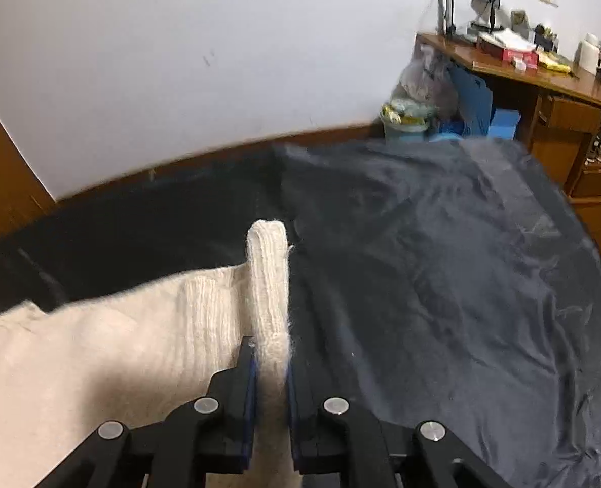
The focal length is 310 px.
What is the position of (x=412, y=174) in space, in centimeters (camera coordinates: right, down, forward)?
(9.9, -6.2, 25.9)

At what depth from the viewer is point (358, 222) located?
228 millimetres

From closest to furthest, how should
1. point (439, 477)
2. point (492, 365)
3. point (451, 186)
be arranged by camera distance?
point (439, 477), point (492, 365), point (451, 186)

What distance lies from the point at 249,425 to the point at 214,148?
1444mm

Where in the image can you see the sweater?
[90,363]

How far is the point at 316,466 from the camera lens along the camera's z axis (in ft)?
0.201

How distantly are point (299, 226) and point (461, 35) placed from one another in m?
1.372

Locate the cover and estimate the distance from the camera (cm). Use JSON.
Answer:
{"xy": [445, 287], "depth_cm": 18.3}

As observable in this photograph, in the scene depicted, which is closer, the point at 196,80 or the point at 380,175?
the point at 380,175

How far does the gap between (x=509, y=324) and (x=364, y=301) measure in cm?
9.8

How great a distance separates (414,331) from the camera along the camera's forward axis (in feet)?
0.549

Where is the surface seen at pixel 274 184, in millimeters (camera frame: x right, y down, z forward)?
(-22, -51, 267)

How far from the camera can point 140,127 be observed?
119.5cm

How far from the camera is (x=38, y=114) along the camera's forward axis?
38.28 inches

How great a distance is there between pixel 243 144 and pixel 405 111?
74.3 cm

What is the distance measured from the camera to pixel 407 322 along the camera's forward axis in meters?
0.172

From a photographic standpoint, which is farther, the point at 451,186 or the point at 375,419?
the point at 451,186

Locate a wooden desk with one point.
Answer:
[546, 74]

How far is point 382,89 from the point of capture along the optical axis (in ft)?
4.248

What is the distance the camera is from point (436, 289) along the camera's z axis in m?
0.183
